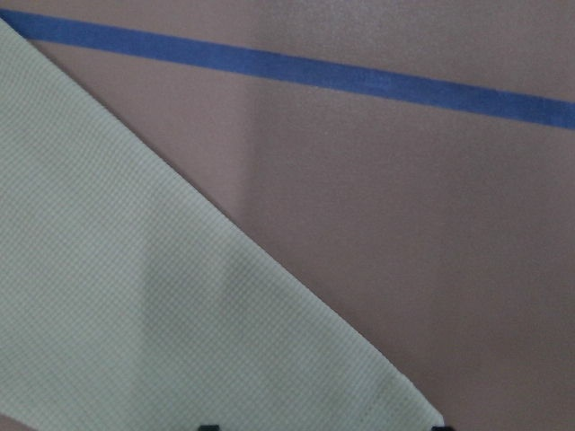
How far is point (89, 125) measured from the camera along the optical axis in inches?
6.29

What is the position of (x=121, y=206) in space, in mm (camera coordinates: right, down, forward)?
(-63, -3, 158)

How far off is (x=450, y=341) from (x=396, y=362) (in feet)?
0.07

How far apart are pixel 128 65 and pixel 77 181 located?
4.9cm

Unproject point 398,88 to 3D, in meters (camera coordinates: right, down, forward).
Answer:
(0.042, -0.048, 0.158)

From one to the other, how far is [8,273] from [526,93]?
0.684ft

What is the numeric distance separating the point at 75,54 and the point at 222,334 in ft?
0.40

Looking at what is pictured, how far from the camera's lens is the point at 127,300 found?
0.515 ft

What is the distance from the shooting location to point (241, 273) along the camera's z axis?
156mm

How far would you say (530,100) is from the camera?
156 mm

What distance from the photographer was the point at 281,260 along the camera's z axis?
15.9 cm

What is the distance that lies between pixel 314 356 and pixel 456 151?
94 mm

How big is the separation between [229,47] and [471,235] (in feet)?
0.38

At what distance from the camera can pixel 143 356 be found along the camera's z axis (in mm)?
156

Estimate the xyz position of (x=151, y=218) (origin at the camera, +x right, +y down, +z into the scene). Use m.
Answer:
(-0.052, 0.002, 0.158)

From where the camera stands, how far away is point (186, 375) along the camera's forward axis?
155 millimetres

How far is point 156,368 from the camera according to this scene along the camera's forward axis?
155 mm

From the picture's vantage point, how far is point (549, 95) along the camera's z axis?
0.16 metres
